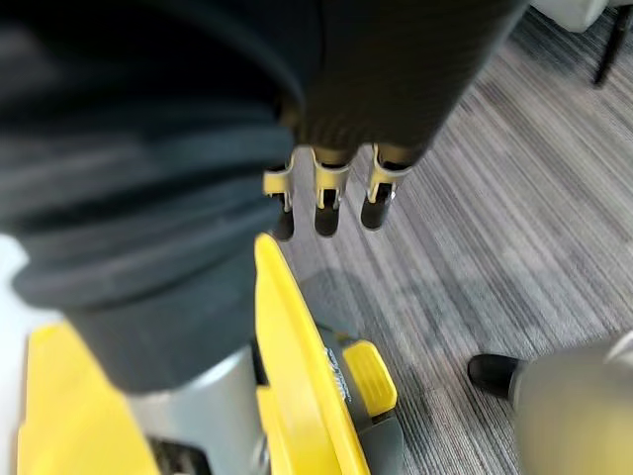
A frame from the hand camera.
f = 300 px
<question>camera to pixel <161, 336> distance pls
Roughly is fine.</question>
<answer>5 centimeters</answer>
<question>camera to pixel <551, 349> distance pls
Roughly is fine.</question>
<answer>48 centimeters</answer>
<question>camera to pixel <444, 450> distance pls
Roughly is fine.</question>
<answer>49 centimeters</answer>
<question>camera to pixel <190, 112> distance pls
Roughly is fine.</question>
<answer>4 centimeters</answer>
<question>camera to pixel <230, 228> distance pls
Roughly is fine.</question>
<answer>5 centimeters</answer>
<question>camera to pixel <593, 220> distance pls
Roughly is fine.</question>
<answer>51 centimeters</answer>
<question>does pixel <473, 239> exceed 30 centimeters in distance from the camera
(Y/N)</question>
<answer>Y</answer>
